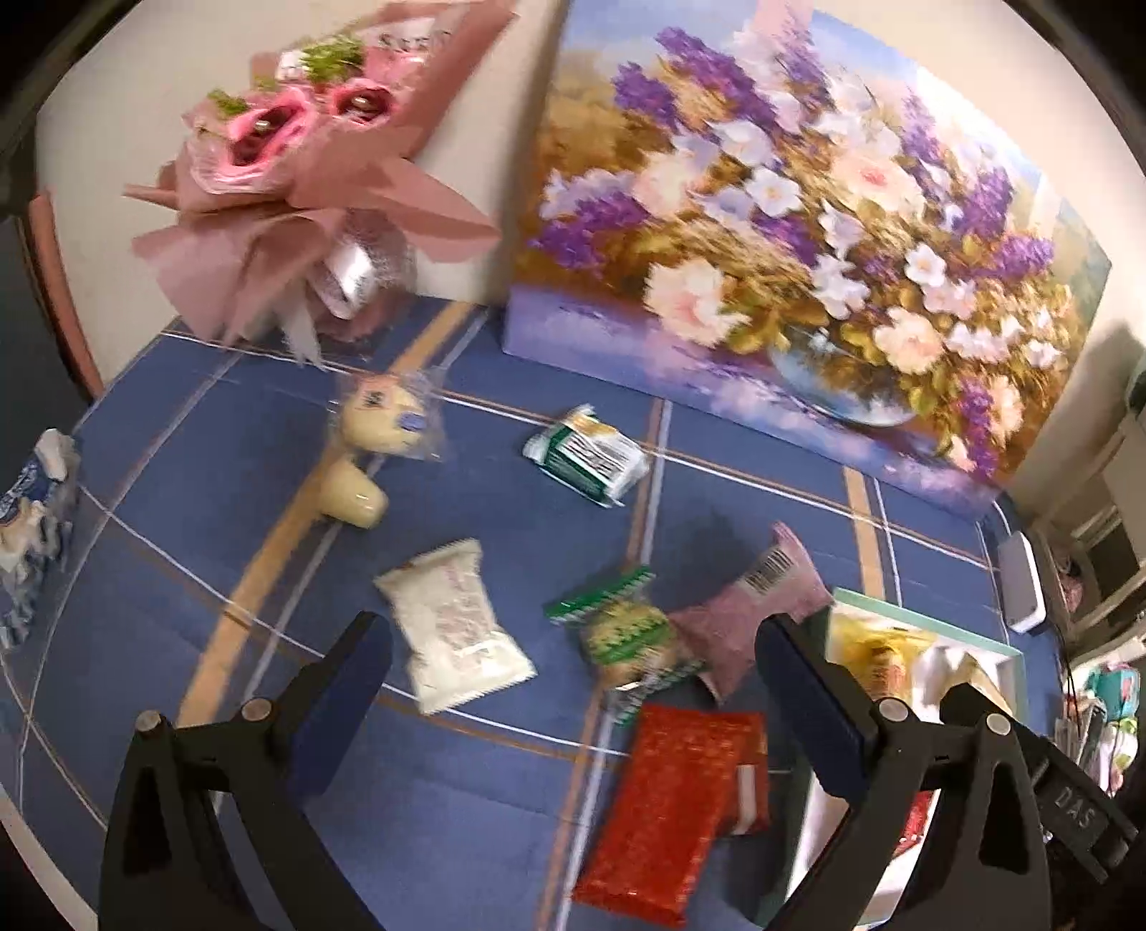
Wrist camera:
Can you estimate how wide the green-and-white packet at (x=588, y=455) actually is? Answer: 7.2 centimeters
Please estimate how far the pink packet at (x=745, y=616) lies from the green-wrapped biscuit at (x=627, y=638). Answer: 6.9 centimeters
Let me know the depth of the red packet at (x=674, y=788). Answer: 17.9 centimeters
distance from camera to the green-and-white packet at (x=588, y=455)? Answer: 29.8 centimeters
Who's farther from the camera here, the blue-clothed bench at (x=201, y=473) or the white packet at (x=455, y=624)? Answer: the blue-clothed bench
